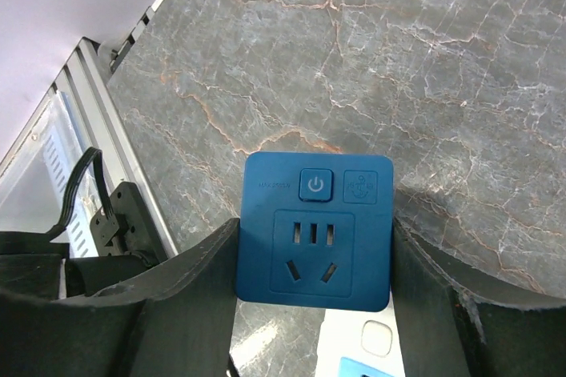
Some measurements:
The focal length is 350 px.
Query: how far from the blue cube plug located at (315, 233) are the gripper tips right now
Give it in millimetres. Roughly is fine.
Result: roughly 18 millimetres
